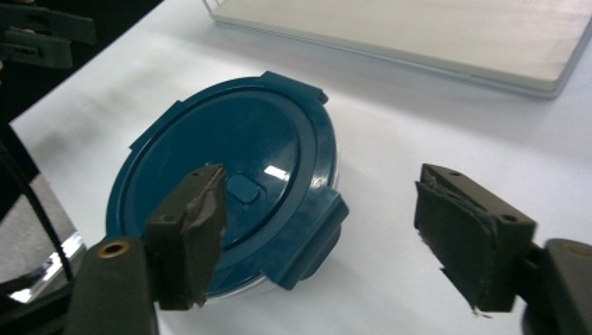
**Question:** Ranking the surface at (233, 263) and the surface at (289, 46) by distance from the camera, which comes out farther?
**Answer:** The surface at (289, 46) is the more distant one.

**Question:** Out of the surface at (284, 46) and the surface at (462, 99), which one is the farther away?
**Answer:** The surface at (284, 46) is further away.

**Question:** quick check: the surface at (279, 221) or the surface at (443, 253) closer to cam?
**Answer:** That's the surface at (443, 253).

